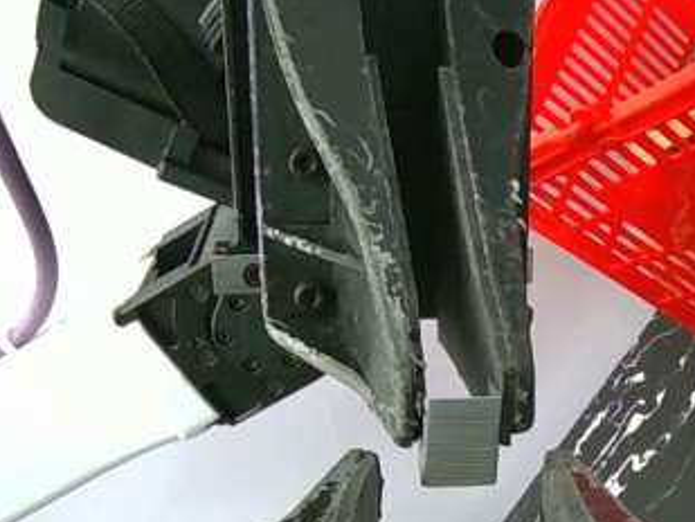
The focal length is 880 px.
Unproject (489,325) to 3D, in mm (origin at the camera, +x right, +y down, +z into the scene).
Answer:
(23, 11, 144)

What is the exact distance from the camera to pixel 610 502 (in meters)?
0.11

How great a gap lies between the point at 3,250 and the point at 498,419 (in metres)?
0.62

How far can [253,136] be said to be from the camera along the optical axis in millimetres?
219

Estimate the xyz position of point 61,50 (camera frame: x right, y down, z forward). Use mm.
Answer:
(-80, -59, 274)

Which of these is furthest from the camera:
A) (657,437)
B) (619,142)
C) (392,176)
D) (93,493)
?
(93,493)

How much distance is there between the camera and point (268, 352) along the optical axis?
0.30m

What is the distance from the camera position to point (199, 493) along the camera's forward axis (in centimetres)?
74.3

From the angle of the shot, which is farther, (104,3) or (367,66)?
(104,3)

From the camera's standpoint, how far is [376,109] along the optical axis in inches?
6.72

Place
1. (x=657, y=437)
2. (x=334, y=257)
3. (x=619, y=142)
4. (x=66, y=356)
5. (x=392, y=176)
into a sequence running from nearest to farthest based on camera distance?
(x=392, y=176)
(x=334, y=257)
(x=66, y=356)
(x=619, y=142)
(x=657, y=437)

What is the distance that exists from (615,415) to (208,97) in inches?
20.98

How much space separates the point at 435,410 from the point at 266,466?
0.64 m

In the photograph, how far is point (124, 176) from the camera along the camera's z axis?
2.257 feet

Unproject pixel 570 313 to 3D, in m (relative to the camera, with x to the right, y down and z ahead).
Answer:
(0.200, 0.047, 0.775)

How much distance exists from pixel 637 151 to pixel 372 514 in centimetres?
42.0

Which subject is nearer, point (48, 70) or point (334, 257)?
point (334, 257)

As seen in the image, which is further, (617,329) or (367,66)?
(617,329)

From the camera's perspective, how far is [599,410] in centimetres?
72.7

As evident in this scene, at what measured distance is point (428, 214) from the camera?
20.5 centimetres

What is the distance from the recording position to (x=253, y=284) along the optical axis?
0.22 m

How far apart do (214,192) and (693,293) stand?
1.397ft

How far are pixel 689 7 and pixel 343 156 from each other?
26.40 inches
